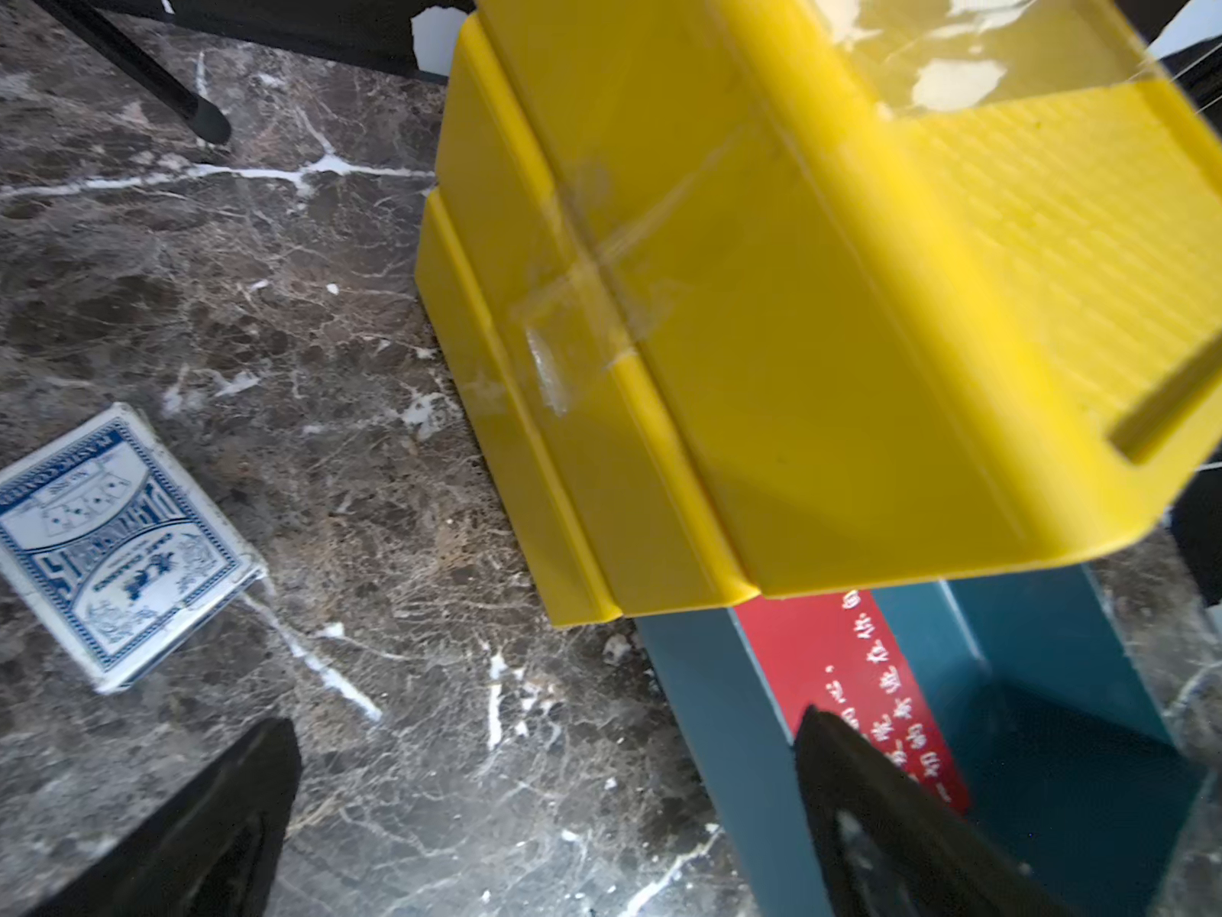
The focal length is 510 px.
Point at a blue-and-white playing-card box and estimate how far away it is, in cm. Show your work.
Location: (117, 549)
Endpoints: (36, 451), (188, 635)
Span in pixels = √((188 − 36)² + (635 − 451)²) = 239 px
True span ≈ 9.2 cm
Depth = focal length × true span / span in pixels = 510 × 9.2 / 239 = 19.6 cm
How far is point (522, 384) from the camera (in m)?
0.214
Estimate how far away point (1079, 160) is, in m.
0.121
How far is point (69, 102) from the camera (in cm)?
27.9
